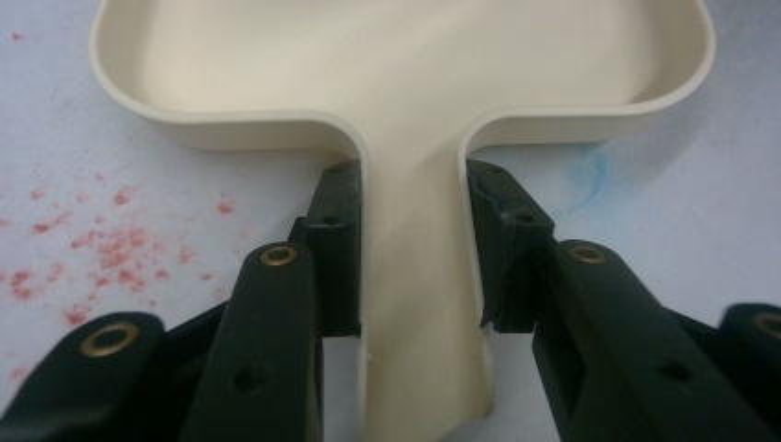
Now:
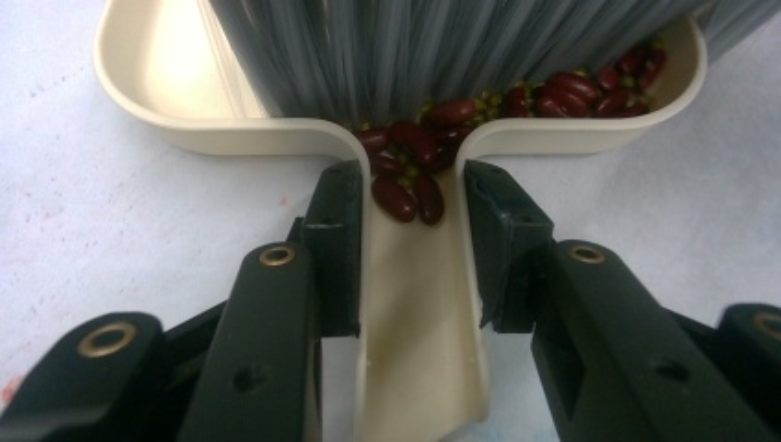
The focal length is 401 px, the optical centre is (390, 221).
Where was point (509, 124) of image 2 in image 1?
moved
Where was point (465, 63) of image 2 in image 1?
out of view
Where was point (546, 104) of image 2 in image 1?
moved
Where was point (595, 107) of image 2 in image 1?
moved
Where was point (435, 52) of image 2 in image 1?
out of view
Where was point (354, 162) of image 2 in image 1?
on the gripper
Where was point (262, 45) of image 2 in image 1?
out of view
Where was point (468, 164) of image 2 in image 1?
on the gripper
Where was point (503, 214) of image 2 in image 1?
on the gripper
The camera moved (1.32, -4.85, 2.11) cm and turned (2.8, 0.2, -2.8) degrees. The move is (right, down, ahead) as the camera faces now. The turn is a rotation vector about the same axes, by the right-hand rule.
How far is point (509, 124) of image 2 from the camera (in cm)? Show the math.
Same point in image 1: it moved, so can't triangulate
Estimated depth: about 9.5 cm
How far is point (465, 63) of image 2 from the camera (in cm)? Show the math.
Same point in image 1: out of view, so can't triangulate
Estimated depth: about 9.6 cm
